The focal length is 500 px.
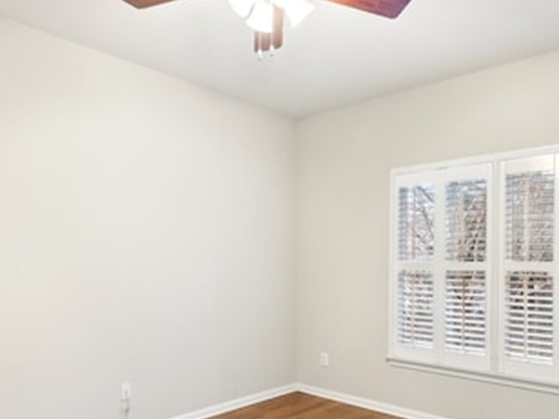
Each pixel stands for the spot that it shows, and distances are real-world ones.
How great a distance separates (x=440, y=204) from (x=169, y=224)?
2.04 metres

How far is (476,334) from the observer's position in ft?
11.3

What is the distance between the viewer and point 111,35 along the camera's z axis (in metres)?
3.19

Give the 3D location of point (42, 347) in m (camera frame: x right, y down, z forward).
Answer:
(-1.44, 0.85, 2.95)

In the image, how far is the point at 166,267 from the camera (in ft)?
12.0

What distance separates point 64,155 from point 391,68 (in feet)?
7.47

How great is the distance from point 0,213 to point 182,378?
5.62 ft

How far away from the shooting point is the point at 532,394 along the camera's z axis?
3168 millimetres

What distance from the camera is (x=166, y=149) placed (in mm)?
3744

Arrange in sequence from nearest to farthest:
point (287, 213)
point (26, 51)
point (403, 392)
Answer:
point (26, 51) → point (403, 392) → point (287, 213)

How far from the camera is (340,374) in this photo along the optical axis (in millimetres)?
4268

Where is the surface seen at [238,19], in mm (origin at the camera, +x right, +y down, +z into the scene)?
(-232, -1070, 2971)

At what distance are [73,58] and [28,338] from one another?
176 centimetres

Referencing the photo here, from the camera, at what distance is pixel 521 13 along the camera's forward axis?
112 inches

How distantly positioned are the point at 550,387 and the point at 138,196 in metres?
3.05

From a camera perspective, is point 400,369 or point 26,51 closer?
point 26,51

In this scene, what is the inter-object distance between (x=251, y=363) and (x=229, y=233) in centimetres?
115

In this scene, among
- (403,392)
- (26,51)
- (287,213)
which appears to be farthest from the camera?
(287,213)

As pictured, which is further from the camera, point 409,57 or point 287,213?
point 287,213

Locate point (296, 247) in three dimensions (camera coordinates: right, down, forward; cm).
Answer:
(17, 38, 472)

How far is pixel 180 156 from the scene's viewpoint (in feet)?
12.6

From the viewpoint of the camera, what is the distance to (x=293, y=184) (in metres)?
4.77
